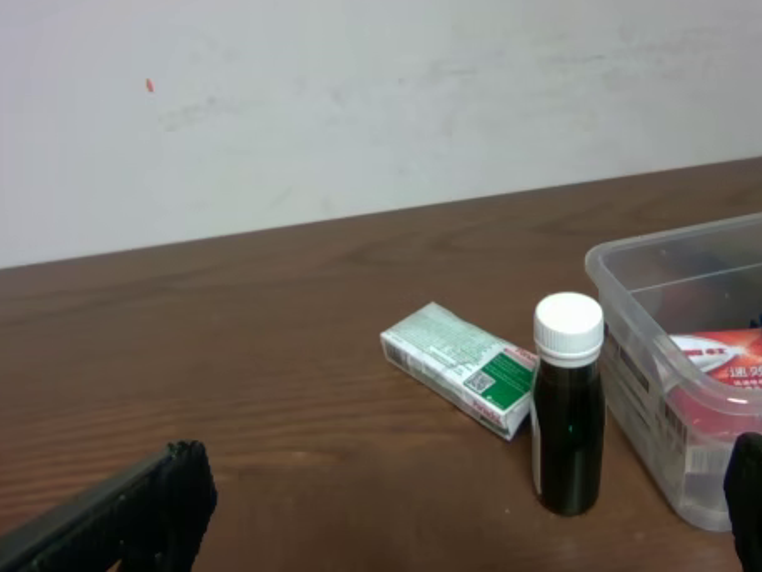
### Toward the white cap near (569, 316): must the container near (691, 279) shift left or right in the frame?
A. right
B. left
B. left

### Is the width of the white cap near (569, 316) greater than 60 millimeters?
A. Yes
B. No
B. No

